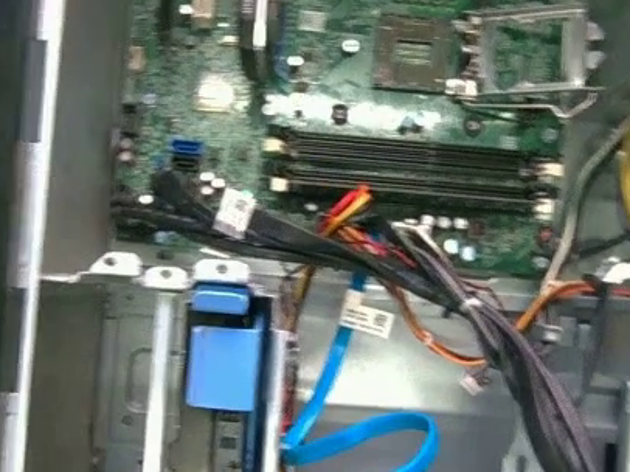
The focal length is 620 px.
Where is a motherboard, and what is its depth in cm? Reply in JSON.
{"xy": [388, 42], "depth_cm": 34.4}
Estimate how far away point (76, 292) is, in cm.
29.7
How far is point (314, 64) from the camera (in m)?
0.34
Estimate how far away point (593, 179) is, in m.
0.34
